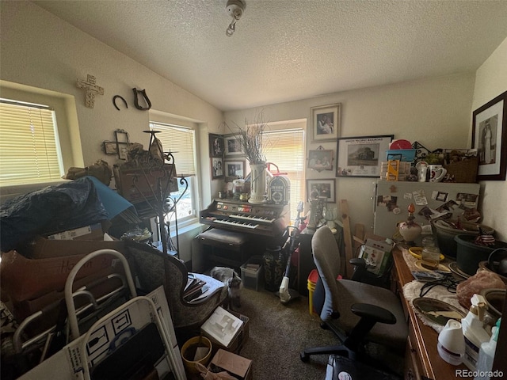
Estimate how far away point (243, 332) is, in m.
1.464
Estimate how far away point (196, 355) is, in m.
1.236
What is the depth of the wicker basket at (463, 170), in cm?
140.3
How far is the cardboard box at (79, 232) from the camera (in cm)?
106.3
